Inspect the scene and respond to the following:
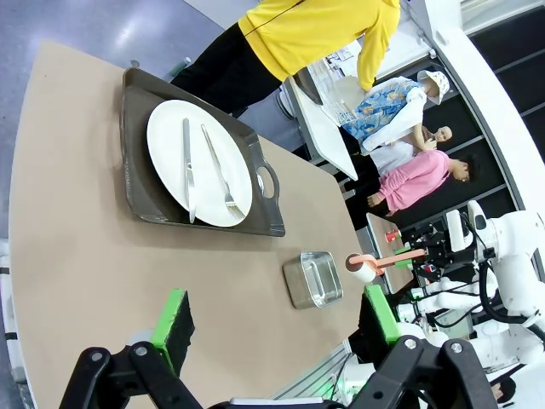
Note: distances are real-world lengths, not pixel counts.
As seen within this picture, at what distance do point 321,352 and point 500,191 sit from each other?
445.4 centimetres

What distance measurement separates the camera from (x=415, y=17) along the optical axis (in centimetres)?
404.2

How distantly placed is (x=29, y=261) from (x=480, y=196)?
4901 millimetres

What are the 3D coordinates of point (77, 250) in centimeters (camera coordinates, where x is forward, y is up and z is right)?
(30.6, -4.7, -22.4)

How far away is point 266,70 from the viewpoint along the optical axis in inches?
43.25

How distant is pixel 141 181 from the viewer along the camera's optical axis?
1.398 ft

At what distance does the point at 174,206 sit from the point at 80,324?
23.8cm

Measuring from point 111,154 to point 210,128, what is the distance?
25.1cm

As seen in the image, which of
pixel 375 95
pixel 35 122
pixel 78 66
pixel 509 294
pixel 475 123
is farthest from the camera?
pixel 475 123

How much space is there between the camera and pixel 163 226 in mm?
435

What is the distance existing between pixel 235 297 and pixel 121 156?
29.1 centimetres

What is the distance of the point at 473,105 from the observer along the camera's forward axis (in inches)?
150.67

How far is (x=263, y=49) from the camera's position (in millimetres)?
1039

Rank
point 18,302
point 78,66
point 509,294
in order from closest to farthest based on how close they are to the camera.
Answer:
1. point 18,302
2. point 78,66
3. point 509,294

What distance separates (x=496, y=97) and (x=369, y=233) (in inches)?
137.76

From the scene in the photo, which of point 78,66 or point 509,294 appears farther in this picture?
point 509,294

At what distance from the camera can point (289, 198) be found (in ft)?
2.724

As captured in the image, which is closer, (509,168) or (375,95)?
(375,95)

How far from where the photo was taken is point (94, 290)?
1.003 ft

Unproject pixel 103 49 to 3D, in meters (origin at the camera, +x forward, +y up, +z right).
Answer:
(1.484, 0.953, -1.009)

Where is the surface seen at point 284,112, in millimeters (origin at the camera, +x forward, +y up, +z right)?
(3361, 1093, 142)

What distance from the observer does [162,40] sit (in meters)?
2.019
